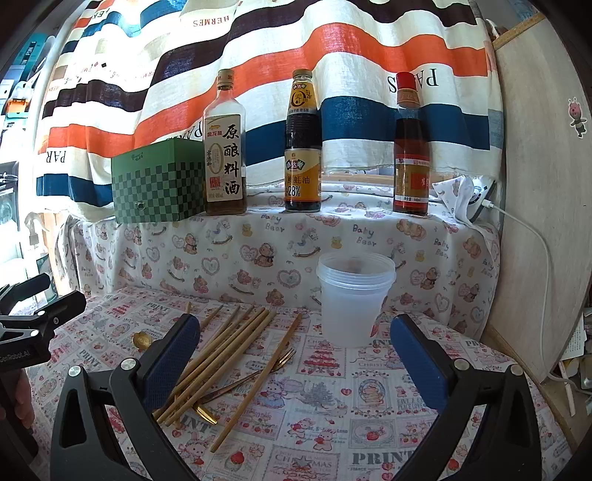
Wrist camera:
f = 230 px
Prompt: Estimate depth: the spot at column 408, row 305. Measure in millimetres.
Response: Approximately 330 millimetres

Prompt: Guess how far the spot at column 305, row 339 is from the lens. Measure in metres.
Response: Approximately 0.278 metres

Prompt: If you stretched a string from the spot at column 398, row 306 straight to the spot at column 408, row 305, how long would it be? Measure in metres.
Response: Approximately 0.018 metres

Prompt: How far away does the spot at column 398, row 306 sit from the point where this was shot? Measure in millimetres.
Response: Approximately 334 millimetres

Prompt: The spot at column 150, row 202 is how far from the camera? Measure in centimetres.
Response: Approximately 31.4 centimetres

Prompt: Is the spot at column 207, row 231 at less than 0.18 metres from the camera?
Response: No

